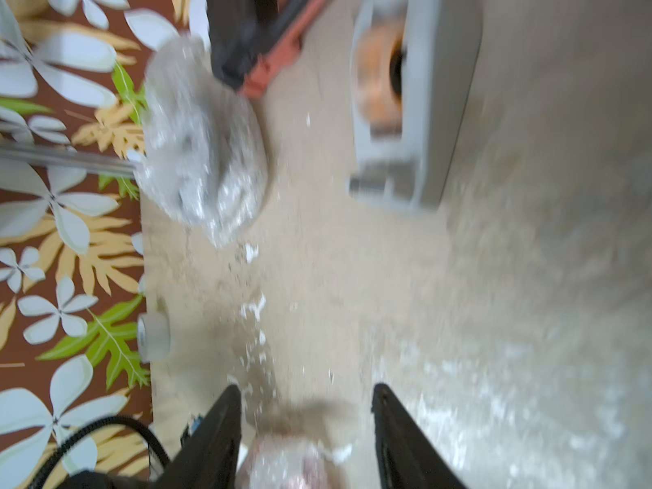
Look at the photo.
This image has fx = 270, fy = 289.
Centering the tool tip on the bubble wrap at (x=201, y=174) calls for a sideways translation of 113 mm left.
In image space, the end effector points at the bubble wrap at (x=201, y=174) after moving up.
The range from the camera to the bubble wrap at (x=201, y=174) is 297 mm.
